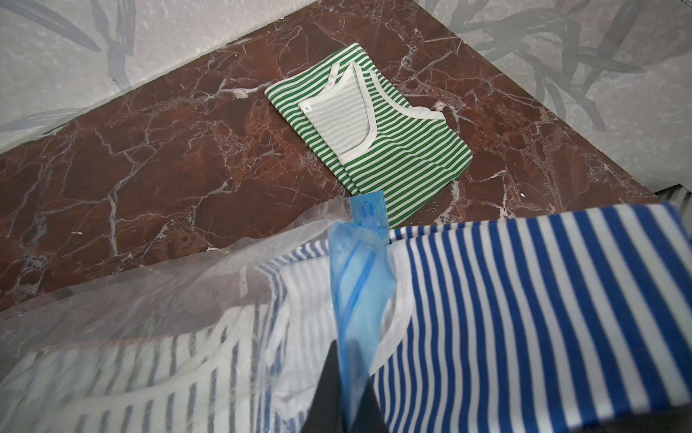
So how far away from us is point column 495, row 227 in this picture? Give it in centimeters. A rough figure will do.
12 centimeters.

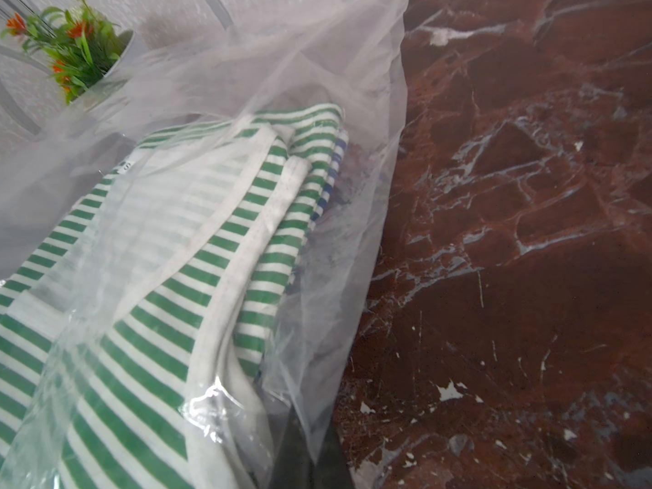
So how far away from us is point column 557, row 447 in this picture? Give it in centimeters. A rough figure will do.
15 centimeters.

